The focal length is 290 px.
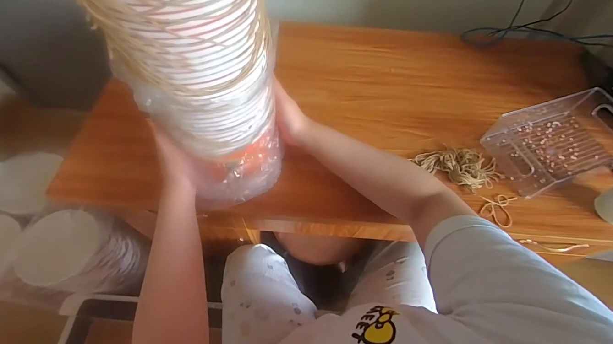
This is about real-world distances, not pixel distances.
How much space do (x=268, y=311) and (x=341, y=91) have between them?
1.684 ft

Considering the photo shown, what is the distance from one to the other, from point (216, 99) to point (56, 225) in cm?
56.1

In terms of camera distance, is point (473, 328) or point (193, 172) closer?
point (473, 328)

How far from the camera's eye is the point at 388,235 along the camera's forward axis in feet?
2.21

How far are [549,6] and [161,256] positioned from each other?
1.26m

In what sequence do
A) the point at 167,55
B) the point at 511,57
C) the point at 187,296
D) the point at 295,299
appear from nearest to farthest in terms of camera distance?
the point at 167,55
the point at 187,296
the point at 295,299
the point at 511,57

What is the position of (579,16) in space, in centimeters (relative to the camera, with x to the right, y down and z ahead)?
(75.8, -43.3, 81.3)

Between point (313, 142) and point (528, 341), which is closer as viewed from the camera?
point (528, 341)

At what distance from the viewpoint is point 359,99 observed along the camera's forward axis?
2.262 feet

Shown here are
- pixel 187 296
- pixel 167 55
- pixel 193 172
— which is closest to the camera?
pixel 167 55

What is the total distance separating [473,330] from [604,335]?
0.08 metres

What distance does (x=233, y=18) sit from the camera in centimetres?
27.8

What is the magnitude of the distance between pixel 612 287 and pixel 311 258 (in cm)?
120.3

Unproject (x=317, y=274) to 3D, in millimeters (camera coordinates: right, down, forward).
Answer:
(44, 404, 1156)

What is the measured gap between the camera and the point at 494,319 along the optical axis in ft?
0.79

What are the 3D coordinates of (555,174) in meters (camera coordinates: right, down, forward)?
(0.487, 0.006, 0.573)

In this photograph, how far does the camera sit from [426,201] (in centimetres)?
42.5

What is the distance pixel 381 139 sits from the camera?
62.5 centimetres

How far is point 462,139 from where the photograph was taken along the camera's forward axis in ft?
2.00

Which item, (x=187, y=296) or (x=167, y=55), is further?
(x=187, y=296)

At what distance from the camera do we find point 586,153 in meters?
0.59

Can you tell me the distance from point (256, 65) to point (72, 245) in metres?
0.60

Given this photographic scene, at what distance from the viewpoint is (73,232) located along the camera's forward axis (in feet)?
2.10
